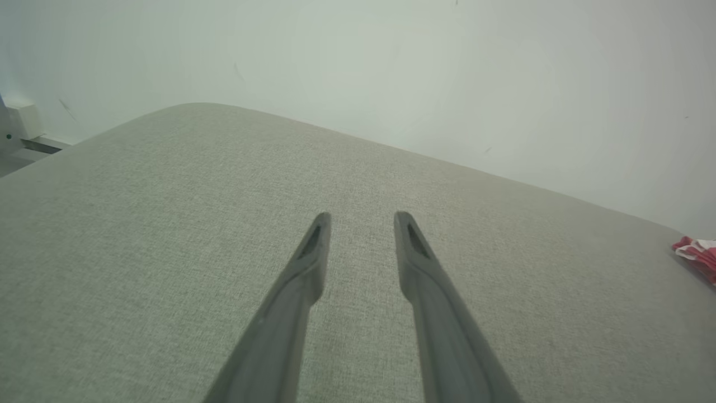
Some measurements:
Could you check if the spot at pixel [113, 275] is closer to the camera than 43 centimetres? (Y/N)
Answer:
Y
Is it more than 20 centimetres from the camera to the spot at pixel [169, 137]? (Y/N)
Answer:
Y
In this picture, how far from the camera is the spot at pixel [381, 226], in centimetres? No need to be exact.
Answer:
Roughly 26 centimetres
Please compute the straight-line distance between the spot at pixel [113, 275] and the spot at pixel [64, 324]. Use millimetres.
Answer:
Roughly 37 millimetres
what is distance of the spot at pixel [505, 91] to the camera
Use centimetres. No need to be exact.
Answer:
Roughly 56 centimetres
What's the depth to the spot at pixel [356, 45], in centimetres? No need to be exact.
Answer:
Roughly 54 centimetres
